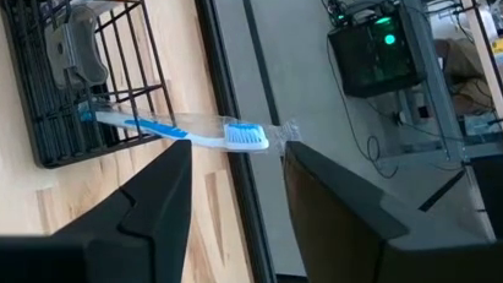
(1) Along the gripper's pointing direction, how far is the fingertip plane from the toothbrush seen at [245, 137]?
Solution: Estimated 137 mm.
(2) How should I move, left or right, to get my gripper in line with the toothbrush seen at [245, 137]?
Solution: The answer is right.
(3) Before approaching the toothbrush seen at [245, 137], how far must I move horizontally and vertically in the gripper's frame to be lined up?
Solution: You'd move 18 mm right and 65 mm down.
